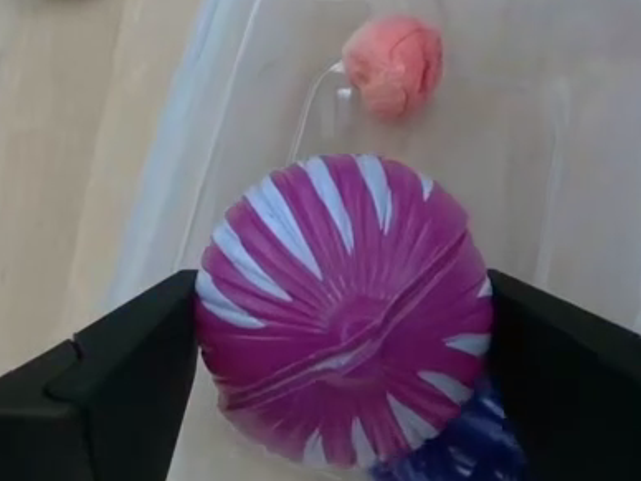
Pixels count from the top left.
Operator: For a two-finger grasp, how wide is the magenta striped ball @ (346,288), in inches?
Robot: Probably around 1.9 inches.
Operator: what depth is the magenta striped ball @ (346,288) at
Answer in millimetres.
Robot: Estimated at 81 millimetres.
